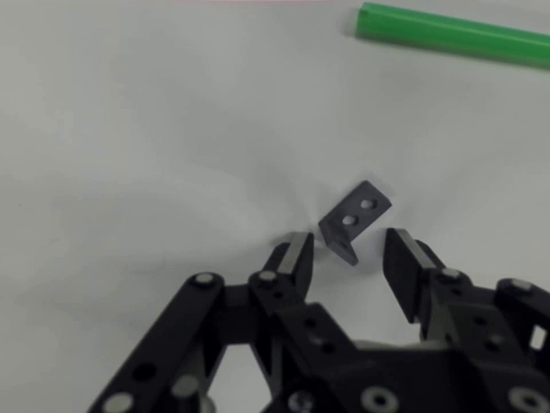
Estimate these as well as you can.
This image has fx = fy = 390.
[request] Say the depth of point 82,359.
[reply] About 18 cm
[request] What is the Euclidean distance between the small dark grey L-shaped bracket at 361,213 and point 485,358?
[reply] About 8 cm
[request] Please tell me the depth of point 485,358 as seen from the camera.
[reply] About 8 cm
[request] Is point 159,307 nearer the camera than point 72,153 is?
[reply] Nope
[request] Let me know the depth of the small dark grey L-shaped bracket at 361,213.
[reply] About 16 cm
